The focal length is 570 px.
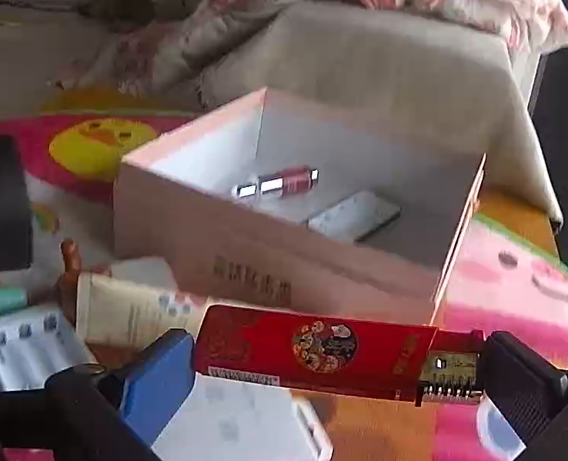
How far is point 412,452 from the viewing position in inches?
10.15

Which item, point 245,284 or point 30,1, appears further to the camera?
point 30,1

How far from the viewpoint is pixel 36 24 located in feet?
3.44

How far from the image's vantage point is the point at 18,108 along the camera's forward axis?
746 millimetres

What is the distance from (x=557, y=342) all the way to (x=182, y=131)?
0.29 m

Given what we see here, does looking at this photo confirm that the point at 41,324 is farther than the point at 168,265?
No

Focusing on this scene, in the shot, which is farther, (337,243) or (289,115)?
(289,115)

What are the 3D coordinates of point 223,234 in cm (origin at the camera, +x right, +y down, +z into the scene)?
(-3.3, 0.2, 31.5)

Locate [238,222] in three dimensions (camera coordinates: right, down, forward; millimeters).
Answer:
(-25, -4, 308)

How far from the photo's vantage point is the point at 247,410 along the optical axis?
0.24 m

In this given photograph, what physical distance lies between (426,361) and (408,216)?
337mm

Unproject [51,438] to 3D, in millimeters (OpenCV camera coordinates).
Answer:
(-37, 32, 80)

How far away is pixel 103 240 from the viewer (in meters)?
0.38

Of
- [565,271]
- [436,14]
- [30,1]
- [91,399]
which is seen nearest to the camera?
[91,399]

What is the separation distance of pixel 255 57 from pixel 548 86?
680 millimetres

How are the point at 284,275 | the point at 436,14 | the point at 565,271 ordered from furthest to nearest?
1. the point at 436,14
2. the point at 565,271
3. the point at 284,275

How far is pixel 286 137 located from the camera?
0.49 meters

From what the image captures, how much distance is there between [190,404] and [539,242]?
0.36 metres

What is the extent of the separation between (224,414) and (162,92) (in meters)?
0.51

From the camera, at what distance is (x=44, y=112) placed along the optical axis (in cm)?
54.3

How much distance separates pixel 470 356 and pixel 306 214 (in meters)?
0.32

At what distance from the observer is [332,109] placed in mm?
464

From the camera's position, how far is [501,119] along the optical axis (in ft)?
1.72
